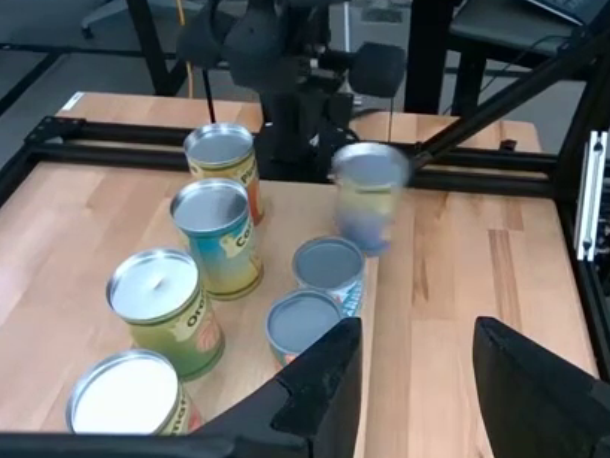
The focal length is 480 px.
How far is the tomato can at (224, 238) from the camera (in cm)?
44.9
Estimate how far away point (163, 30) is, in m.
2.501
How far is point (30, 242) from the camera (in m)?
0.567
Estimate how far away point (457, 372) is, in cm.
47.8
